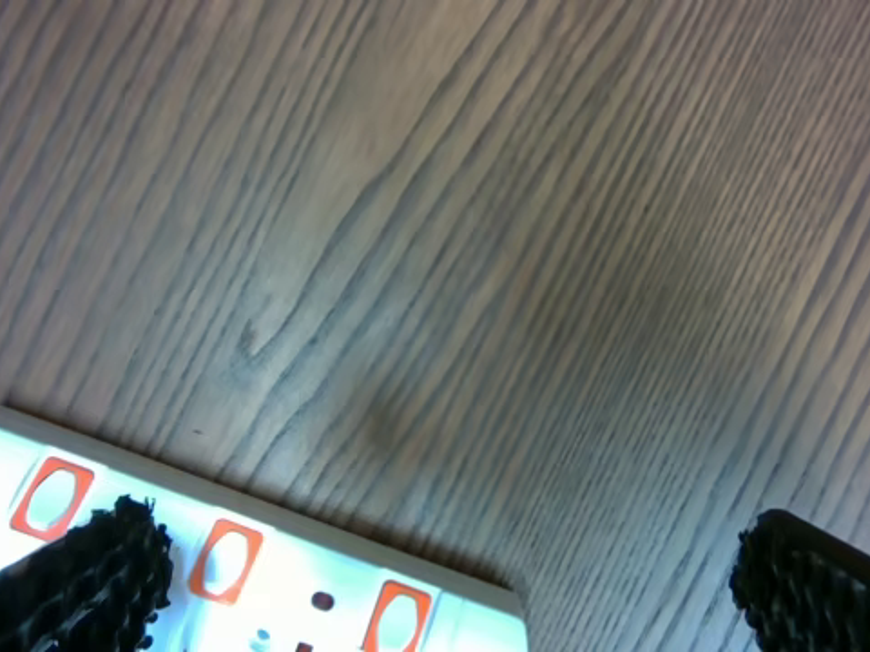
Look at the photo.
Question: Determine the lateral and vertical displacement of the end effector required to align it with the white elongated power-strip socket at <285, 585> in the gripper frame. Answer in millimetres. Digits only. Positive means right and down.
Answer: -54, 72

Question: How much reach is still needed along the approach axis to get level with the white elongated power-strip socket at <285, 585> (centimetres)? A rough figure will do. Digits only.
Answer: 5

